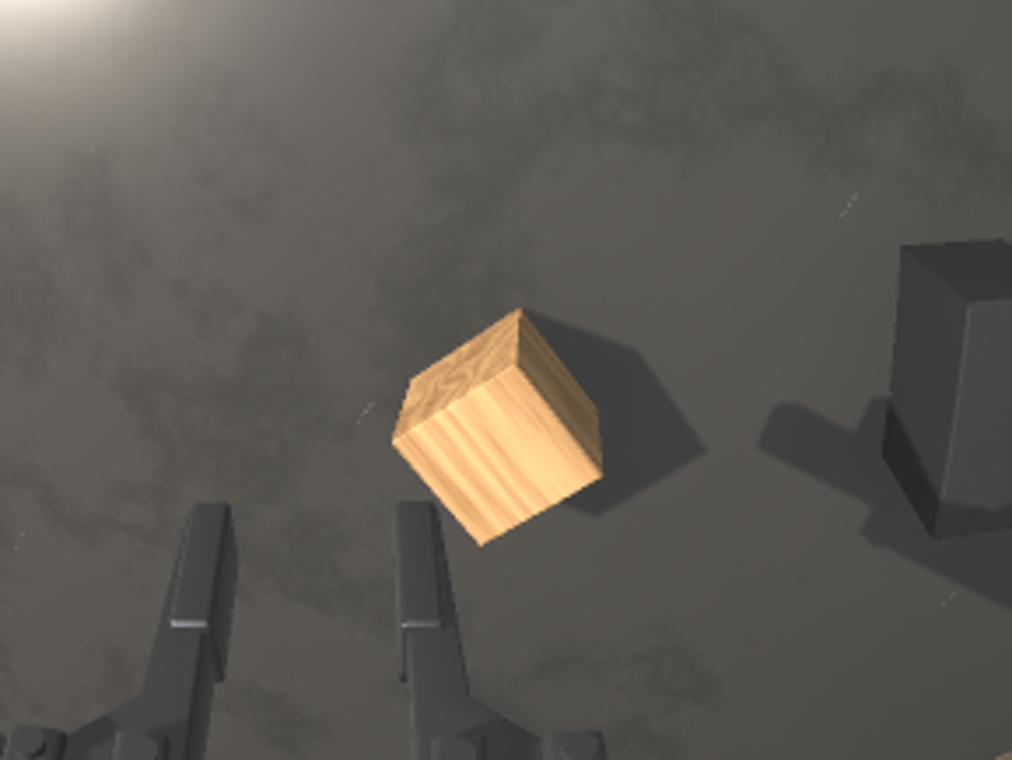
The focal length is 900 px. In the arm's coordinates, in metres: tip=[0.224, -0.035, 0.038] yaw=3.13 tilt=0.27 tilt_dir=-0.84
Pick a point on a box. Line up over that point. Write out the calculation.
Box: at (975, 383)
Spot straight below the gripper: (420, 274)
Offset right in the image ≈ 0.153 m
Offset up in the image ≈ -0.005 m
Image right, in the arm's axes = (cos(yaw), sin(yaw)) = (cos(3.13), sin(3.13)) = (-1.000, 0.012)
Image up, in the arm's axes = (-sin(yaw), cos(yaw)) = (-0.012, -1.000)
Move = offset right × image right + offset up × image up = 0.153 × (-1.000, 0.012) + (-0.005) × (-0.012, -1.000) = (-0.153, 0.007) m
New position = tip + move = (0.224, -0.035) + (-0.153, 0.007) = (0.071, -0.028) m
Distance to move = √((-0.153)² + 0.007²) = 0.153 m
Lined up to begin with (within 0.02 m)? 0.153 ≥ 0.02, so no
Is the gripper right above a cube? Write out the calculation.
Cube: at (498, 429)
Spot straight below the gripper: (420, 274)
Offset right in the image ≈ 0.026 m
Offset up in the image ≈ -0.028 m
Image right, in the arm's axes = (cos(yaw), sin(yaw)) = (cos(3.13), sin(3.13)) = (-1.000, 0.012)
Image up, in the arm's axes = (-sin(yaw), cos(yaw)) = (-0.012, -1.000)
Move = offset right × image right + offset up × image up = 0.026 × (-1.000, 0.012) + (-0.028) × (-0.012, -1.000) = (-0.026, 0.028) m
New position = tip + move = (0.224, -0.035) + (-0.026, 0.028) = (0.198, -0.007) m
Distance to move = √((-0.026)² + 0.028²) = 0.038 m
Lined up (within 0.02 m)? 0.038 ≥ 0.02, so no
